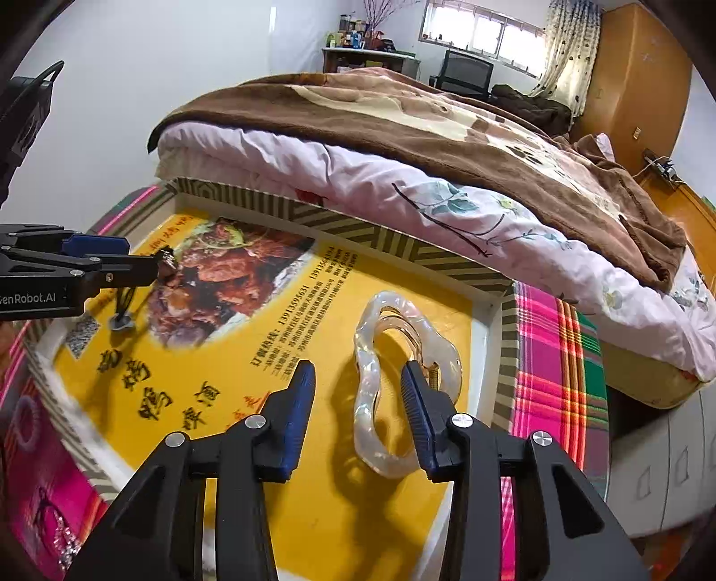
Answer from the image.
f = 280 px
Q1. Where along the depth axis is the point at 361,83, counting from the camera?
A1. 0.77 meters

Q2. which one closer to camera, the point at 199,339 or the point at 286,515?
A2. The point at 286,515

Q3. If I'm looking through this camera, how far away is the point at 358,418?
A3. 0.11 meters

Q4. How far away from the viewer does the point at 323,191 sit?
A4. 0.47 meters

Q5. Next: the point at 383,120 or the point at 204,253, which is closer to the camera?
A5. The point at 204,253

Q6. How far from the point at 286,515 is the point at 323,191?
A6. 0.47 meters

